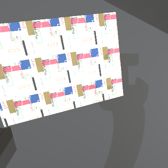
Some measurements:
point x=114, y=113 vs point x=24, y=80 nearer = point x=24, y=80
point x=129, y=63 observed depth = 39 centimetres
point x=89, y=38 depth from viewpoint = 35 centimetres
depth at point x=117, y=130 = 43 centimetres
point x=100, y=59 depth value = 37 centimetres
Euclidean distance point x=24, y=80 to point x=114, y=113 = 24 centimetres
